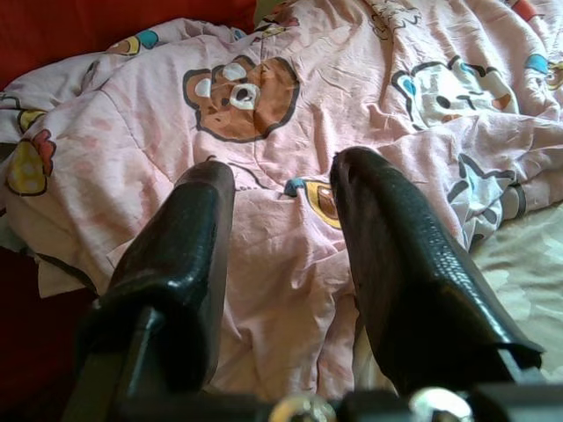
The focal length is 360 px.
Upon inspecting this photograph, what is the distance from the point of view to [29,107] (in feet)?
1.553

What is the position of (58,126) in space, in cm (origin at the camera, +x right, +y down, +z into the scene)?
(-27.0, -9.7, 42.9)

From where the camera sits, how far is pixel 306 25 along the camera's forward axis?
2.227ft

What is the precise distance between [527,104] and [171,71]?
1.751 ft

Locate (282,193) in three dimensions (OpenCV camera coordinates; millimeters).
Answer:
(4, -12, 378)

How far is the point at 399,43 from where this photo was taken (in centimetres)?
61.1

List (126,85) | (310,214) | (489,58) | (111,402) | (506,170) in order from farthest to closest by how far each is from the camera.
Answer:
(489,58)
(126,85)
(506,170)
(310,214)
(111,402)

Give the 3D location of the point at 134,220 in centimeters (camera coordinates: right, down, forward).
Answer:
(-16.3, 1.7, 39.5)

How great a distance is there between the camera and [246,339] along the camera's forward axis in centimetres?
34.1

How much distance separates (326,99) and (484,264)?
0.321 m

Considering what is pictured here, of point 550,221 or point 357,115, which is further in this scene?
point 357,115

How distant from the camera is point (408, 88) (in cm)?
55.4

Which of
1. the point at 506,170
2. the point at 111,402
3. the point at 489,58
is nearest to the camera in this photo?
the point at 111,402

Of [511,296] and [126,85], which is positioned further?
[126,85]

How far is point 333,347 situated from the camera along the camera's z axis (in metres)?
0.317

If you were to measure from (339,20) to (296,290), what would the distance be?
583mm

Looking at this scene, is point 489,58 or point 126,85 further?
point 489,58

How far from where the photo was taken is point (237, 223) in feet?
1.145

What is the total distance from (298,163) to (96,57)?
1.228ft

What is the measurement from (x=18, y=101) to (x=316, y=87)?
425 mm

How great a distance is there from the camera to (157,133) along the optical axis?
0.478 m

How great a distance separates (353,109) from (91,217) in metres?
0.389

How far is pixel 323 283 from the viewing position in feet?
1.007
